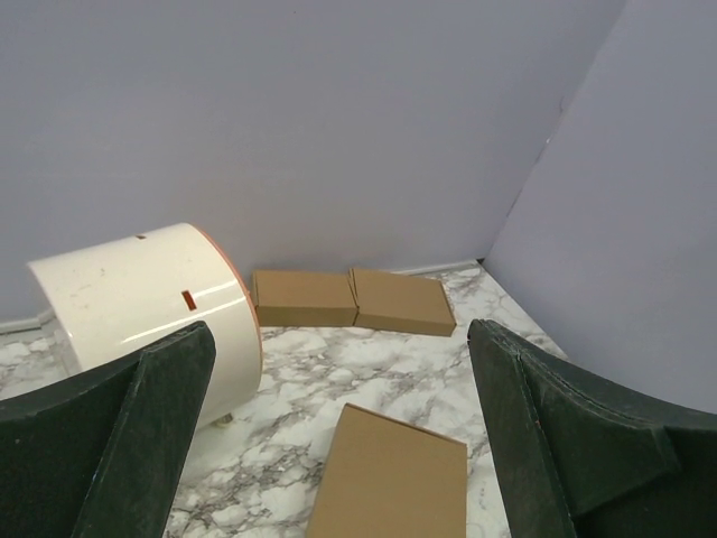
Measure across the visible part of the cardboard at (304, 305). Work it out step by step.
Actual size ≈ 9.9 cm
Opposite edges: (304, 272), (304, 325)
Size in the image = 325 - 272 = 53 px
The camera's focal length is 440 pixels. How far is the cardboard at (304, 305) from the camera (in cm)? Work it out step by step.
Depth = focal length · actual size / size in the image = 440 · 9.9 / 53 = 82.2 cm
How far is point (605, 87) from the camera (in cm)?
82.7
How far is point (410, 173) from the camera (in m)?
0.819
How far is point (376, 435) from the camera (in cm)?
58.4
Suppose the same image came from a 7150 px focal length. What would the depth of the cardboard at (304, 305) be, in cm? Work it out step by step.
Depth = focal length · actual size / size in the image = 7150 · 9.9 / 53 = 1335.6 cm
